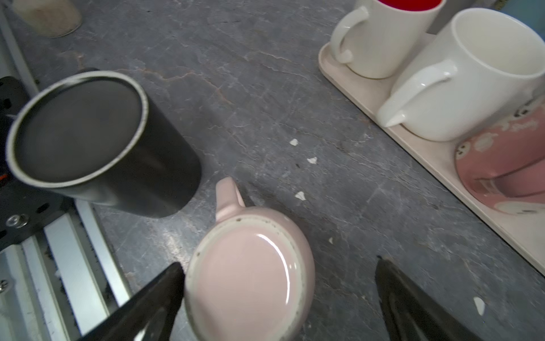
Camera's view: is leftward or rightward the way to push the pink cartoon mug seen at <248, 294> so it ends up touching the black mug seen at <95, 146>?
leftward
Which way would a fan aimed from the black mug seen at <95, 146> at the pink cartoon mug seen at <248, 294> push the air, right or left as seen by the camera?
right
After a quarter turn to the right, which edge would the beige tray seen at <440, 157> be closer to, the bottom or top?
bottom
